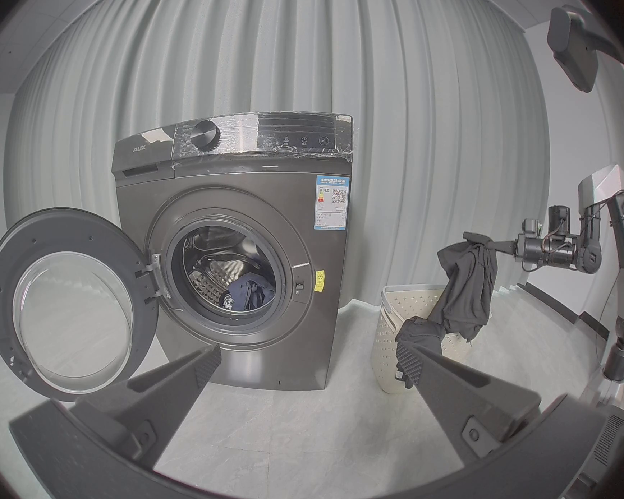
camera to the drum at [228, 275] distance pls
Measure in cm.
roughly 74.3 cm
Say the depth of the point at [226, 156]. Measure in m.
roughly 0.323 m
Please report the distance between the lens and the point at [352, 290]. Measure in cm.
roughly 111.9 cm
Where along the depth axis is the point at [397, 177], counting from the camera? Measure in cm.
roughly 87.7 cm
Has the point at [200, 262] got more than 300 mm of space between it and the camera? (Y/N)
Y
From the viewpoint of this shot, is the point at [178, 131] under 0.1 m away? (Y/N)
N
